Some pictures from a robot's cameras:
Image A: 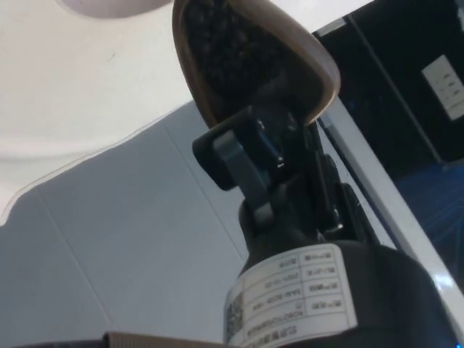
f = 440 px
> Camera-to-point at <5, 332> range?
1.24 m, roughly.
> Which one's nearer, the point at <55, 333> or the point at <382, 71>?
Looks like the point at <55, 333>.
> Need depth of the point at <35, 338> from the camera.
Its depth is about 1.24 m.
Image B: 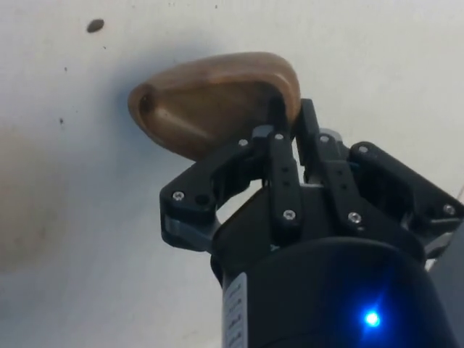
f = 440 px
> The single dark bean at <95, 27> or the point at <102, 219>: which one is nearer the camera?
Pretty sure it's the single dark bean at <95, 27>.
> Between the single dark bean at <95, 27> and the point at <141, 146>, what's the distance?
Roughly 0.08 m in a straight line.
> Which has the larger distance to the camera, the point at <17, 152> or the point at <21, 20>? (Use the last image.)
The point at <17, 152> is farther.
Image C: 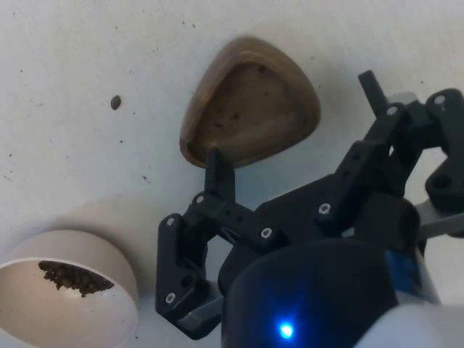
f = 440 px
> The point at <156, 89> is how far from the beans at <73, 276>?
~0.19 m
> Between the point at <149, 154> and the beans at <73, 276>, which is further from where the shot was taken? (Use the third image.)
It would be the beans at <73, 276>.
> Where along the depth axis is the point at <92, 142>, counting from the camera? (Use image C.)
Around 0.31 m.
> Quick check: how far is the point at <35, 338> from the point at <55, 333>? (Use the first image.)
Roughly 0.06 m.
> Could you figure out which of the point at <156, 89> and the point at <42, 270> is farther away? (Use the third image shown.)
The point at <42, 270>, I'd say.
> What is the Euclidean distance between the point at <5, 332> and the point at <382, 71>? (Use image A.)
Somewhere around 2.23 m.
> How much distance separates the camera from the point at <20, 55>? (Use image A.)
Depth: 0.35 m.
